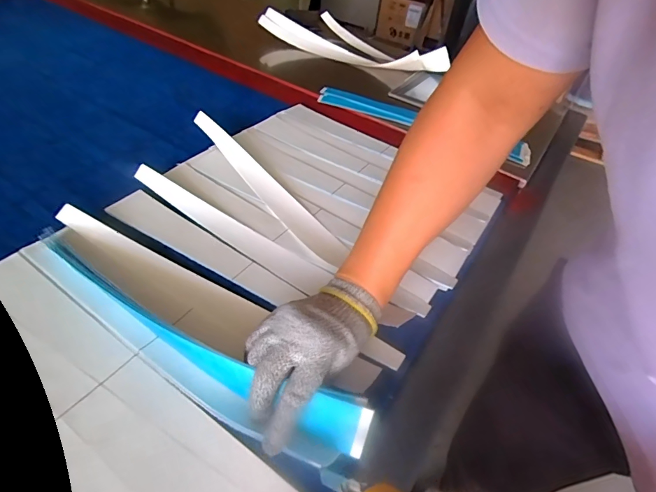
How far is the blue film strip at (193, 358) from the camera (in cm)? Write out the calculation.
Opposite edges: (22, 253), (362, 444)
True size ~ 36.1 cm
Size in pixels = sqrt((362 - 22)**2 + (444 - 253)**2) = 390 px
Focal length ~ 400 px
Depth = focal length * true size / size in pixels = 400 * 36.1 / 390 = 37.0 cm
